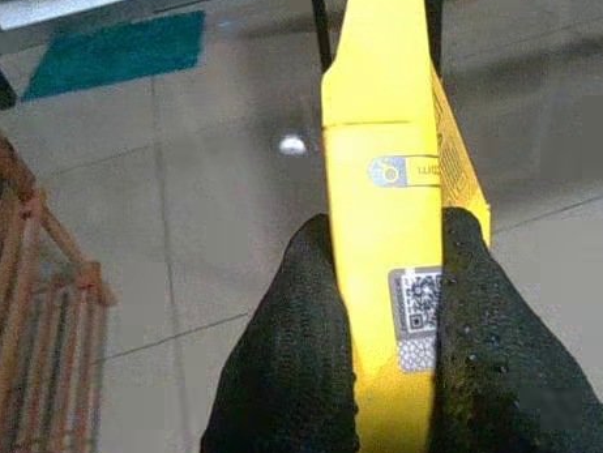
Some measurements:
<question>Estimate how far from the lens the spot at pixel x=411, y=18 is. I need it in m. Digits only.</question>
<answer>0.089</answer>
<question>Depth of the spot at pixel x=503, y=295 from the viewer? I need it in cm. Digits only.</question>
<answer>6.6</answer>
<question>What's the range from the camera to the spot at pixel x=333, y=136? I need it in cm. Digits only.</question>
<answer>7.8</answer>
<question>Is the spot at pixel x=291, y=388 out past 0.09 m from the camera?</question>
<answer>no</answer>
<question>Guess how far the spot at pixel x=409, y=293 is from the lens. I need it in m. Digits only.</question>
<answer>0.071</answer>
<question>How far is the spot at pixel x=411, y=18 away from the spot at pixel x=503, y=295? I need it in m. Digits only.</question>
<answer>0.051</answer>
